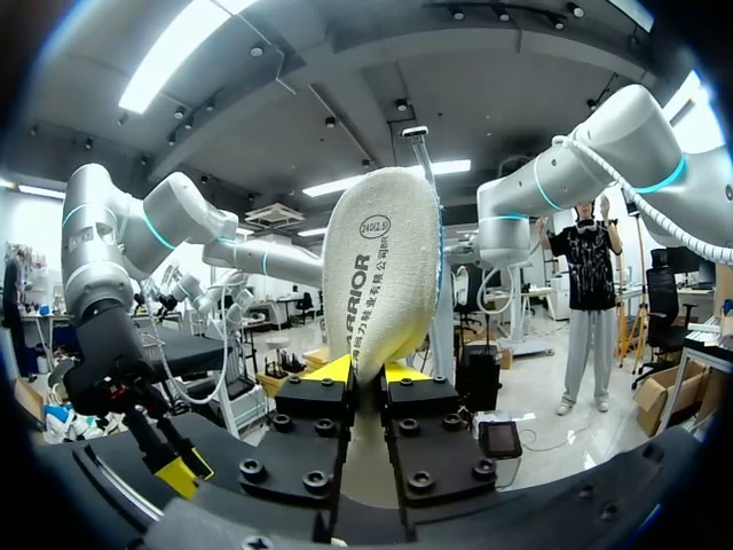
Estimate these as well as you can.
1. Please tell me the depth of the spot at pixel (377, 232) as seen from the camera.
Roughly 111 mm
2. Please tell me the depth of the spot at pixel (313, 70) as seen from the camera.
Roughly 1563 mm
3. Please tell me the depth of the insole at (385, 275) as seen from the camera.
Roughly 106 mm
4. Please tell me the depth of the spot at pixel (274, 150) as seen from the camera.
Roughly 3365 mm
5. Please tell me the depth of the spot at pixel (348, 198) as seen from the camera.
Roughly 122 mm
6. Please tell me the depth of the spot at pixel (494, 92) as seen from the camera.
Roughly 2126 mm
